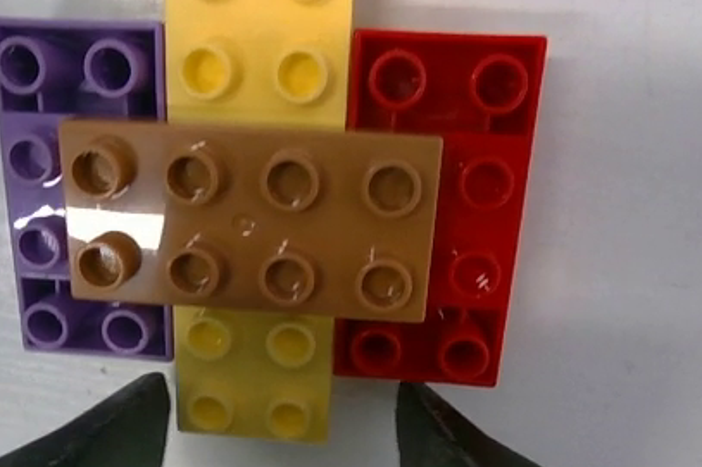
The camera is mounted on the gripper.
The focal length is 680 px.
Which of the tan lego at [218, 217] or the purple brick at [57, 323] would come nearer the other if slid leftward in the camera's view?
The tan lego.

In Hebrew reading order, which of the tan lego at [218, 217] or the purple brick at [57, 323] would be read last?
The purple brick.

Cropping away the upper part of the picture bit by bit, which of the purple brick at [57, 323] or the tan lego at [218, 217] is the last to remain?
The purple brick.

